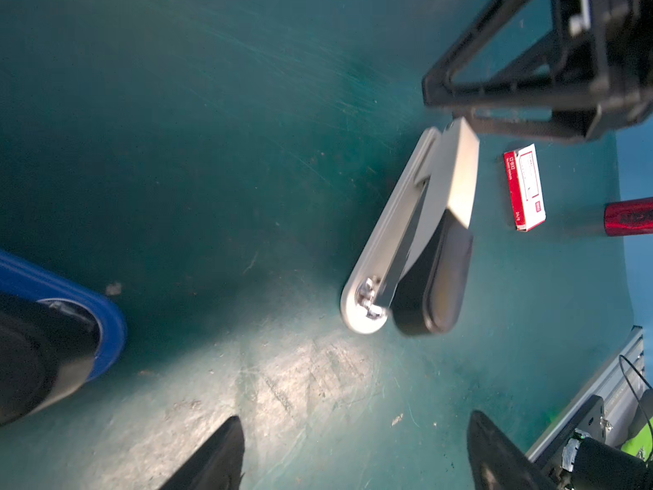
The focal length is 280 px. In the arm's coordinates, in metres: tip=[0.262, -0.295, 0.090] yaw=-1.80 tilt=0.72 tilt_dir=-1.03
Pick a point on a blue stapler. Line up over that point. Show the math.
Blue stapler: at (44, 292)
Spot straight below the gripper: (275, 362)
Offset right in the picture ≈ -0.092 m
Offset up in the picture ≈ 0.041 m
Picture right, in the arm's axes = (cos(yaw), sin(yaw)) = (cos(-1.80), sin(-1.80)) = (-0.227, -0.974)
Picture up, in the arm's axes = (-sin(yaw), cos(yaw)) = (0.974, -0.227)
Move = offset right * picture right + offset up * picture up = -0.092 * (-0.227, -0.974) + 0.041 * (0.974, -0.227) = (0.061, 0.080) m
Target = tip + move = (0.262, -0.295) + (0.061, 0.080) = (0.323, -0.215) m
Distance to move = sqrt(0.061^2 + 0.080^2) = 0.101 m
Already lined up (within 0.02 m)? 0.101 >= 0.02, so no
